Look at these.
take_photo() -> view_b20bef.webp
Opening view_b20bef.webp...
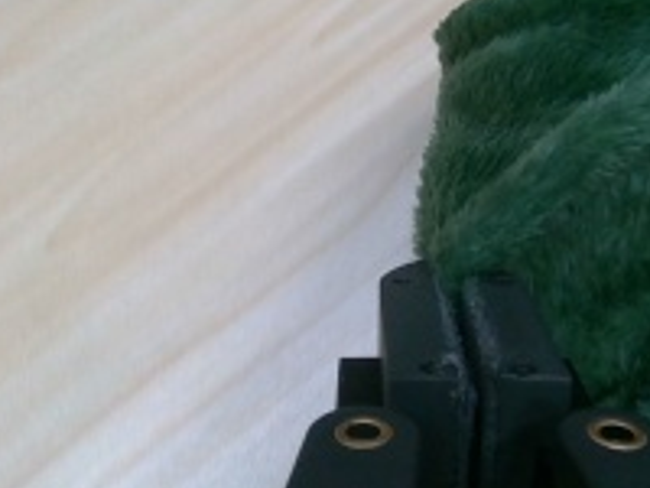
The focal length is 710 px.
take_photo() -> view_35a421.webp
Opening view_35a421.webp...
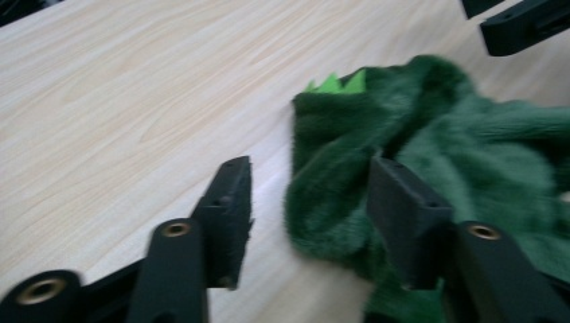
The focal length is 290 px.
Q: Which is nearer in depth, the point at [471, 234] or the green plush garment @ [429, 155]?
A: The point at [471, 234]
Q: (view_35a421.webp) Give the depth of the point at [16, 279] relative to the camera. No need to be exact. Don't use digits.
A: Six inches
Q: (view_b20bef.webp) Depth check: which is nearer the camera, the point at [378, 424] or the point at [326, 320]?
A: The point at [378, 424]
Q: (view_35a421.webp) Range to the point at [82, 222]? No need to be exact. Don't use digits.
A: Seven inches
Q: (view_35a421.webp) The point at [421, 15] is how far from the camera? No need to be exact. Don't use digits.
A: Ten inches
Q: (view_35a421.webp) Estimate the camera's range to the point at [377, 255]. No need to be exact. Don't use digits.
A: Five inches
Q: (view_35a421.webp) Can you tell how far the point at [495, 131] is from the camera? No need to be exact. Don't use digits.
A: Six inches
